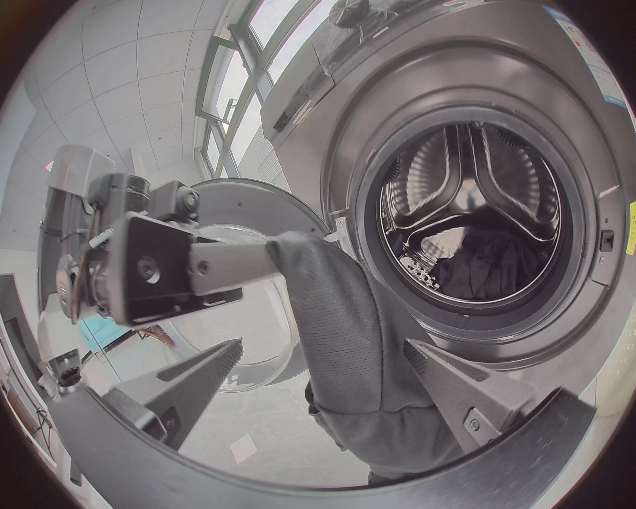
Operator: Find the distance between the spot at pixel (182, 263) and the camera.
A. 79 millimetres
B. 115 millimetres
Robot: A. 79 millimetres
Operator: how far behind the spot at pixel (178, 228), depth-wise, is the spot at pixel (400, 138)?
A. 336 millimetres
B. 44 millimetres
C. 86 millimetres
D. 170 millimetres
Robot: C. 86 millimetres
Operator: Depth reading at the spot at pixel (336, 179)?
A. 549 millimetres
B. 272 millimetres
C. 386 millimetres
Robot: B. 272 millimetres
Operator: How far from the camera would you say the spot at pixel (348, 355) is?
A. 32 millimetres
B. 49 millimetres
C. 75 millimetres
Robot: C. 75 millimetres
Operator: What's the as-the-crow-flies distance from the spot at pixel (428, 129) to the spot at pixel (400, 138)?
A. 23 millimetres
B. 74 millimetres
C. 50 millimetres
D. 34 millimetres
Robot: D. 34 millimetres
